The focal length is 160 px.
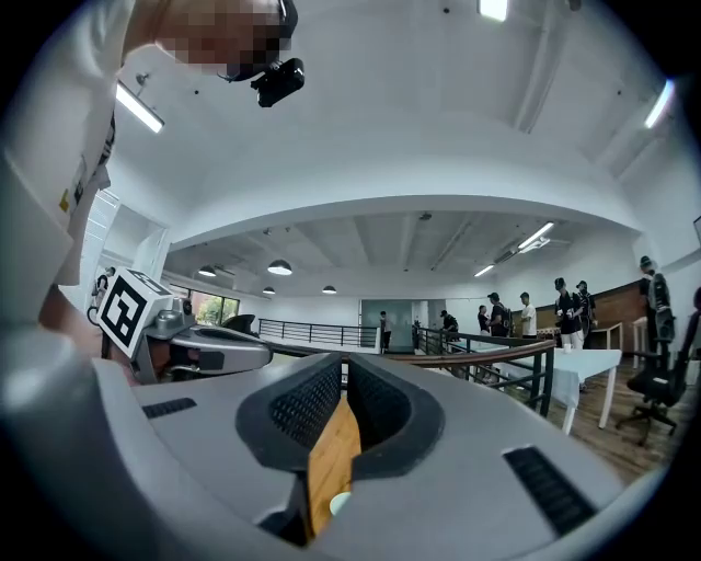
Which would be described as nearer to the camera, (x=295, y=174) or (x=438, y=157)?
(x=438, y=157)

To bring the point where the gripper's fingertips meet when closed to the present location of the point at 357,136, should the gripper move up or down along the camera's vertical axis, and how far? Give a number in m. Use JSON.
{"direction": "up", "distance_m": 1.686}

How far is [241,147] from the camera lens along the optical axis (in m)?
2.067

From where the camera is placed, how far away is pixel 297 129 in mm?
1928

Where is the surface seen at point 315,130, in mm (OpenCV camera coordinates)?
(-452, -1978, 1807)

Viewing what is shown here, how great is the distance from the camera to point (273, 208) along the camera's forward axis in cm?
155.0

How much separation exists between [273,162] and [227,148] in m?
1.307

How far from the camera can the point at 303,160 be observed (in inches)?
65.69

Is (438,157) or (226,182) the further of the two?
(226,182)

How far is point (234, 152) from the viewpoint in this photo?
83.49 inches

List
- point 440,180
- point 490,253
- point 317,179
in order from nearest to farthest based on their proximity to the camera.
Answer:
point 440,180, point 317,179, point 490,253

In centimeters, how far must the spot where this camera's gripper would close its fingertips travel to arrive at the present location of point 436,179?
162.9

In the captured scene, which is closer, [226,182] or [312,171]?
[312,171]

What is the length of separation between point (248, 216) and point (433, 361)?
2.176 metres

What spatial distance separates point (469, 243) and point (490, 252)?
115.4 centimetres

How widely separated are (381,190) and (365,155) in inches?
21.76

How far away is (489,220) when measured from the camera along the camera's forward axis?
3202mm

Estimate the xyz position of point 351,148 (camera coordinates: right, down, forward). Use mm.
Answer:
(20, -1401, 1556)

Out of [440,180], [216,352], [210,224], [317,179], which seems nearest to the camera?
[216,352]

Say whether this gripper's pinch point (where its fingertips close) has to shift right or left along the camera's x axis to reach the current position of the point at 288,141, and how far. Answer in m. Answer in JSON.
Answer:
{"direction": "left", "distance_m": 0.848}

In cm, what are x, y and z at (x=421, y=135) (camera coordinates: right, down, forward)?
(79.7, -156.2, 142.2)

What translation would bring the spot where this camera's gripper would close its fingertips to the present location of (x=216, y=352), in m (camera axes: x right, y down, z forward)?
(-0.122, 0.021, 0.021)

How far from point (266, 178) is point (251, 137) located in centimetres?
124.8

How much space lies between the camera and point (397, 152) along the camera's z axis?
140.7 cm

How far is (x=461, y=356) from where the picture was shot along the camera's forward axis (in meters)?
0.901

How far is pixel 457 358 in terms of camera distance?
0.894 m

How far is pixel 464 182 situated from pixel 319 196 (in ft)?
4.334
